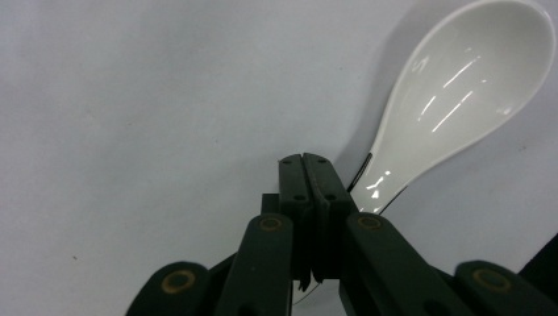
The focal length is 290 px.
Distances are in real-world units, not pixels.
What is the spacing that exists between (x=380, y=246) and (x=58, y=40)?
0.14m

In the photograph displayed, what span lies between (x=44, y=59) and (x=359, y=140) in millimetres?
129

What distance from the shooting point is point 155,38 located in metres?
0.11

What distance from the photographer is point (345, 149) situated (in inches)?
4.50

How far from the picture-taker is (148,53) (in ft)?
0.37

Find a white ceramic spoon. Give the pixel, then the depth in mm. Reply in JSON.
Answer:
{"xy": [453, 99], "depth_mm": 96}

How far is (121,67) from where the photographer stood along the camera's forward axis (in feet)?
0.37

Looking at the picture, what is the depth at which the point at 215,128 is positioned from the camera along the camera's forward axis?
11.4 centimetres

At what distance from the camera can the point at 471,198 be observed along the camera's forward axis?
0.378 ft

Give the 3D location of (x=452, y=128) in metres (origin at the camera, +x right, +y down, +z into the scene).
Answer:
(0.059, -0.010, 0.097)

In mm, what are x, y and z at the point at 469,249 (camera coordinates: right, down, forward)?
(78, 38, 116)

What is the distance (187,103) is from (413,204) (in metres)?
0.10

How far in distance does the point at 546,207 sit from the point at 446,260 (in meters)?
0.05

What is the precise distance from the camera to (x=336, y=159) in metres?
0.12

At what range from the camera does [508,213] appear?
0.12 m
